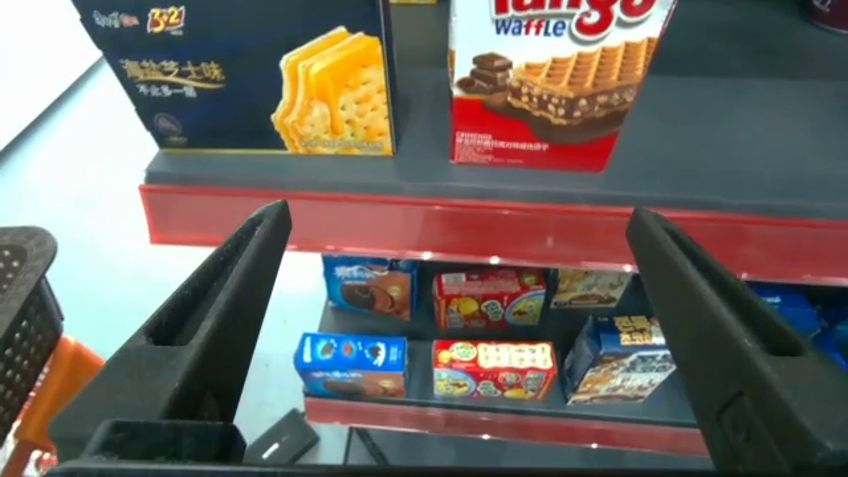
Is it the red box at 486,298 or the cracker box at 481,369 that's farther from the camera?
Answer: The red box.
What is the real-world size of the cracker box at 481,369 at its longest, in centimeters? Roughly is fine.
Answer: ~15 centimeters.
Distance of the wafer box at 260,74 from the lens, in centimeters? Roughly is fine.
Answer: ~24 centimeters.
